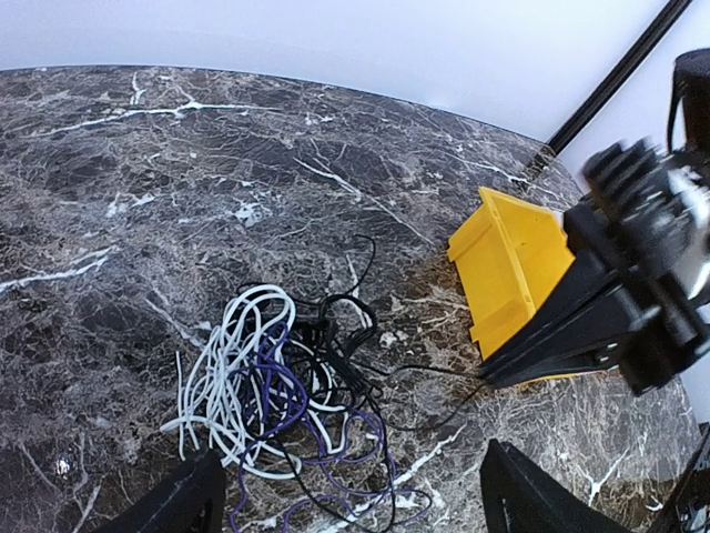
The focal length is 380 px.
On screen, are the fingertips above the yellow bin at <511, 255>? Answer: No.
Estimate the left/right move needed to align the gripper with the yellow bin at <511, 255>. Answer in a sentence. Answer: The lateral move that lines the hand up with the yellow bin at <511, 255> is 0.14 m right.
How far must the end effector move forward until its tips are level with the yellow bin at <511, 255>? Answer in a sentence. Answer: Depth-wise, along the approach, the yellow bin at <511, 255> lies in front of the fingers by 0.22 m.
